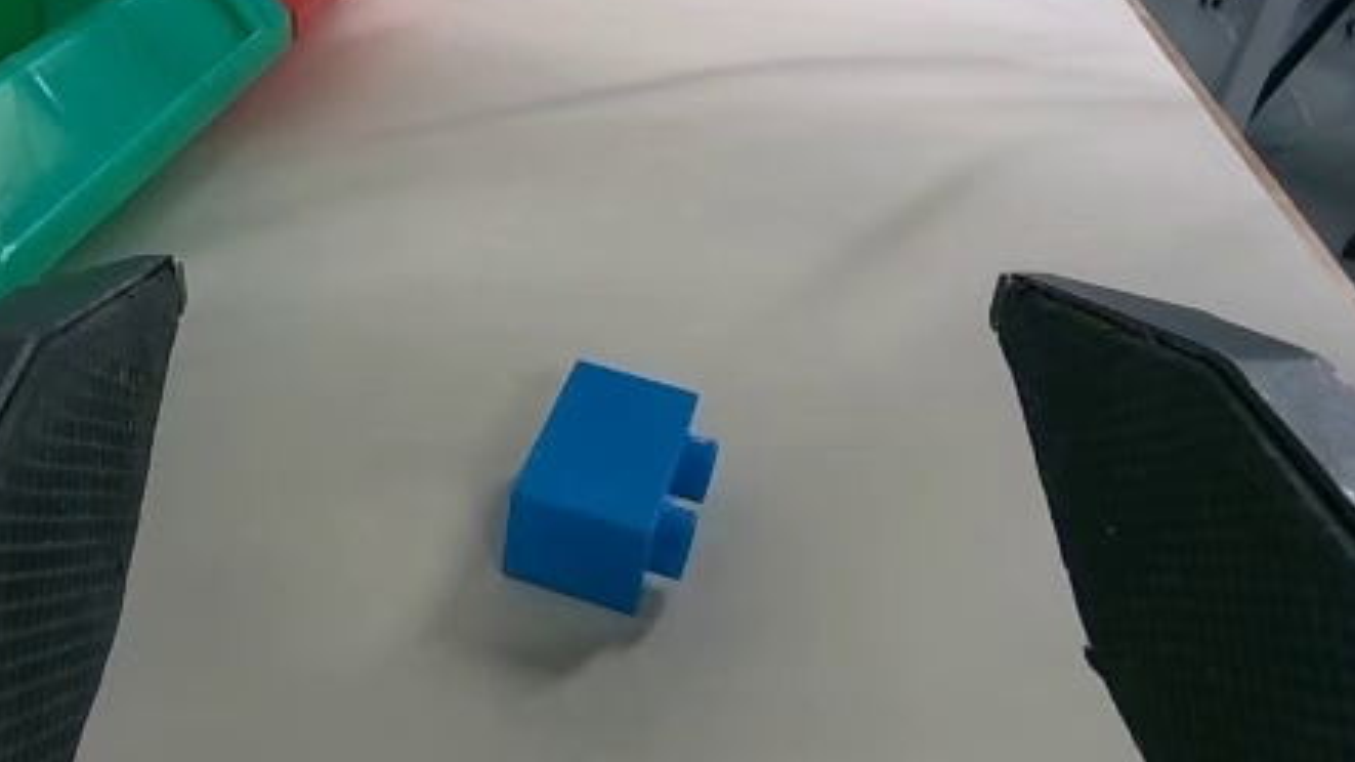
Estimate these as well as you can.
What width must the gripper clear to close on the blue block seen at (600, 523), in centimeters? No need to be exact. Around 2 cm
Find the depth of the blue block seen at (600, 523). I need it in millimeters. Around 153 mm
